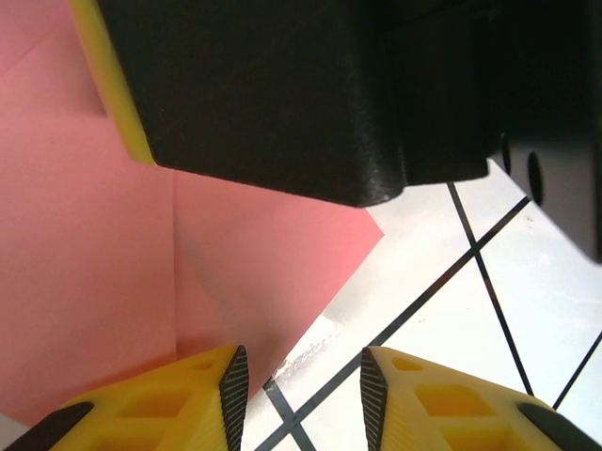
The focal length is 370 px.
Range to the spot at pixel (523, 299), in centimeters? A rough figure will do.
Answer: I'd estimate 17 cm.
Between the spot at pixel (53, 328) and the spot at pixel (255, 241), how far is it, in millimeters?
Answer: It's about 52 mm.
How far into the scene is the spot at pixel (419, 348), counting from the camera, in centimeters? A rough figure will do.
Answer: I'd say 14 cm.
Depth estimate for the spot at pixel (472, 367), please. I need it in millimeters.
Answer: The depth is 152 mm.
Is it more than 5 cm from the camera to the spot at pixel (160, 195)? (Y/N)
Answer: Y
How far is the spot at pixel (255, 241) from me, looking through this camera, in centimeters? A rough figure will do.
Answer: The depth is 11 cm.
